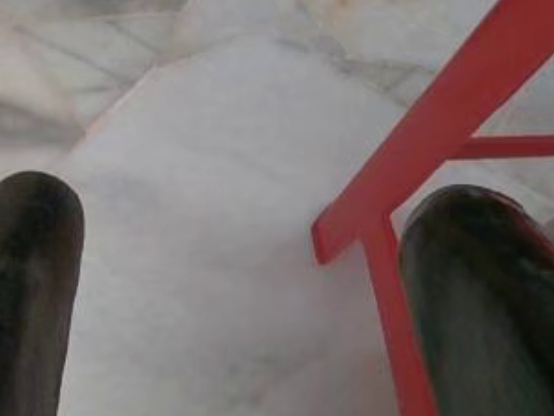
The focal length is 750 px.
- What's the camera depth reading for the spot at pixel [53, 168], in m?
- 0.664 meters
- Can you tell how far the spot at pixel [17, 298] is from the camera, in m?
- 0.069 meters
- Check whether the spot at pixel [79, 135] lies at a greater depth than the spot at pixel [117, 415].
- Yes
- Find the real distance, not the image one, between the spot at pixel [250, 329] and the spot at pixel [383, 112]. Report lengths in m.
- 0.260 meters
